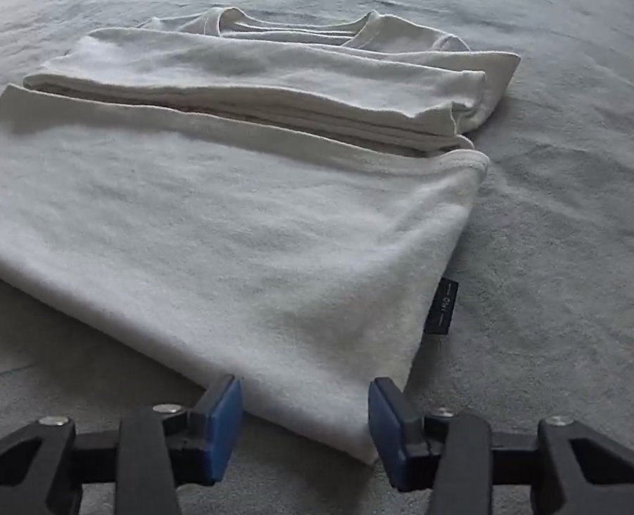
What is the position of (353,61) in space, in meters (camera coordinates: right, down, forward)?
(0.025, -0.132, 0.337)

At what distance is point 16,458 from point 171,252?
0.162 metres

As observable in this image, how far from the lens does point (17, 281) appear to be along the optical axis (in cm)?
22.3

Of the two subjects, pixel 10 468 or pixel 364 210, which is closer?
pixel 10 468

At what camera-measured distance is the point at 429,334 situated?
0.196 metres

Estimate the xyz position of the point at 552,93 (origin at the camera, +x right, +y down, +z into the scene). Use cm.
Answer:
(15.9, -11.0, 31.6)

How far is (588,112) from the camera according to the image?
299mm

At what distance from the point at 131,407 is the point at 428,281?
121 mm

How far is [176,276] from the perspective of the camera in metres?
0.219

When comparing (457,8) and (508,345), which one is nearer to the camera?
(508,345)

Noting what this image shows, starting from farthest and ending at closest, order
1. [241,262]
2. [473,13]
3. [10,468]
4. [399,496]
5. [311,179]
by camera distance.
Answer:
[473,13] → [311,179] → [241,262] → [399,496] → [10,468]

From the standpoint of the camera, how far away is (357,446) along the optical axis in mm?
158

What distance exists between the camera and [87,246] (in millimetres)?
238

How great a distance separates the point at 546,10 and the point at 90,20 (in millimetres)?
483

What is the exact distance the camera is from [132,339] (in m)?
0.194

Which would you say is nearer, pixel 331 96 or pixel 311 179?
pixel 311 179

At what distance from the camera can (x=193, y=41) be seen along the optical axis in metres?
0.386

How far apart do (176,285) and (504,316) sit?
135 mm

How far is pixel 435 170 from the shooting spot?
242mm

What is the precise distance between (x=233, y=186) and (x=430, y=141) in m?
0.104

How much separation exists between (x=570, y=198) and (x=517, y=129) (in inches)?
2.57

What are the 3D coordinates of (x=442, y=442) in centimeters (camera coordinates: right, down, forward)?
(2.5, 3.6, 9.6)

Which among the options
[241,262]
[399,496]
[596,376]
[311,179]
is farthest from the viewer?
[311,179]
